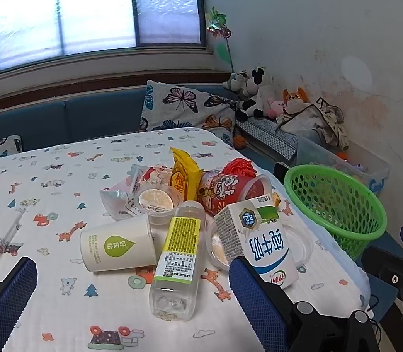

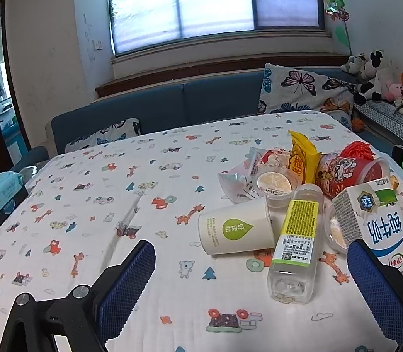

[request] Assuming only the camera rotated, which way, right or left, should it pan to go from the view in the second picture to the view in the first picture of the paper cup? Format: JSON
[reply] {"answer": "right"}
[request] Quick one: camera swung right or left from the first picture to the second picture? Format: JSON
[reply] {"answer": "left"}
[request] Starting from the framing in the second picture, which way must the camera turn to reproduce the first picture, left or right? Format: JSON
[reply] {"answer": "right"}
